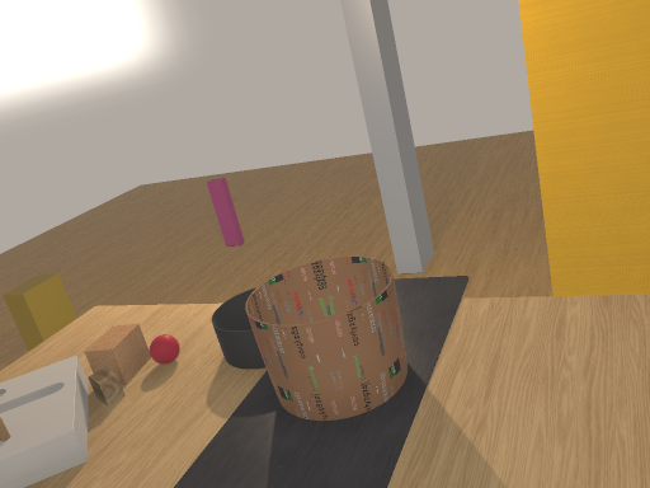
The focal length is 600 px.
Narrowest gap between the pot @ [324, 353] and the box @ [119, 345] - 239 mm
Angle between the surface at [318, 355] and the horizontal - 88°
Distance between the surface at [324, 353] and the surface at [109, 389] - 348 mm
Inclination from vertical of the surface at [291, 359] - 3°
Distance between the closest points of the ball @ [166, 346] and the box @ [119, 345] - 19 mm
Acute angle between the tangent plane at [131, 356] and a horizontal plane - 90°
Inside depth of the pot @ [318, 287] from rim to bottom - 120 mm
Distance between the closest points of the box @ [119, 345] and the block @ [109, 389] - 7 mm
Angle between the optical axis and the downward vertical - 71°
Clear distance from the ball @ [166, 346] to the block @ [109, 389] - 60 mm
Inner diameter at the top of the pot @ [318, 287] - 168 mm
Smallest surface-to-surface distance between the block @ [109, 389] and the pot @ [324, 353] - 225 mm
